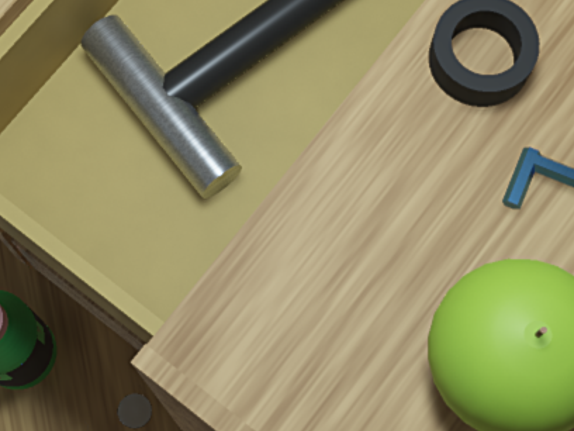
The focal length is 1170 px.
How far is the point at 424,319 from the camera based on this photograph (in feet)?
1.70

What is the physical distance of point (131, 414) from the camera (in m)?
0.79

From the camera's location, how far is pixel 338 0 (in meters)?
0.64

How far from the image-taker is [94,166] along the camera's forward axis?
63.2cm

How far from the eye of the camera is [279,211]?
532mm

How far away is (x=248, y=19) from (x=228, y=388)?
0.717ft

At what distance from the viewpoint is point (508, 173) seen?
538 millimetres

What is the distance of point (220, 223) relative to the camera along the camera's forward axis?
62.4 cm

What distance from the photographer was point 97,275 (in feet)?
1.81

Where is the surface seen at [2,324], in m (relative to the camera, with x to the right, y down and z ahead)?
(-0.169, 0.065, 0.689)

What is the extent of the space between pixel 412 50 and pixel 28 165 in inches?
8.68

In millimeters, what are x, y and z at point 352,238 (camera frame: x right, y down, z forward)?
(30, 10, 529)

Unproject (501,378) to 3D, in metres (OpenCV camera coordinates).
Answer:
(0.082, 0.062, 0.449)

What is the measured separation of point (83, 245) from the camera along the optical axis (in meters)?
0.62
